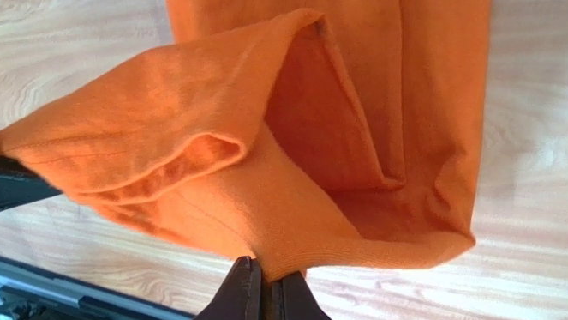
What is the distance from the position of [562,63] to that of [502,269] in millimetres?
109

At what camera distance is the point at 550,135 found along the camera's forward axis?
0.773 feet

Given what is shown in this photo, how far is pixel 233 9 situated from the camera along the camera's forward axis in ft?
0.903

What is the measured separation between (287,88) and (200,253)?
0.215m

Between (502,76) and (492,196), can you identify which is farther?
(492,196)

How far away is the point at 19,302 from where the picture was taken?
60.3 cm

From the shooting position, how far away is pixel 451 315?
30.8 cm

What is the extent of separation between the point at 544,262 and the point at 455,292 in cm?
5.2

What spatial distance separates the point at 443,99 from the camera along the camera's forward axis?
23.9cm

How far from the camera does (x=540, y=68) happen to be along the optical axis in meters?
0.226

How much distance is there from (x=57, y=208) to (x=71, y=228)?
0.022m

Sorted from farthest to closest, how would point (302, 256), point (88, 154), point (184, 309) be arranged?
point (184, 309) > point (88, 154) > point (302, 256)

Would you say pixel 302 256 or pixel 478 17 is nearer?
pixel 302 256

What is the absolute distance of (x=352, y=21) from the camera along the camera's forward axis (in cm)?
24.6

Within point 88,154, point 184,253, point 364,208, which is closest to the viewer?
point 88,154

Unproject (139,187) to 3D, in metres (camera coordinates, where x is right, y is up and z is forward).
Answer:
(-0.051, -0.010, 0.193)

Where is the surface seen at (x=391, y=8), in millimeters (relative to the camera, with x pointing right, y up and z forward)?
(45, 62, 235)

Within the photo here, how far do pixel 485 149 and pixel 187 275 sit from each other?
25.9cm

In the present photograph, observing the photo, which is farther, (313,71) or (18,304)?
(18,304)

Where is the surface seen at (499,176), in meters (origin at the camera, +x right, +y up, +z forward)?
(0.099, -0.008, 0.256)

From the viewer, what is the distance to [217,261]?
0.398 m

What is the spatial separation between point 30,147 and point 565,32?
0.671 ft

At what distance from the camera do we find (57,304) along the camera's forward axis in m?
0.562
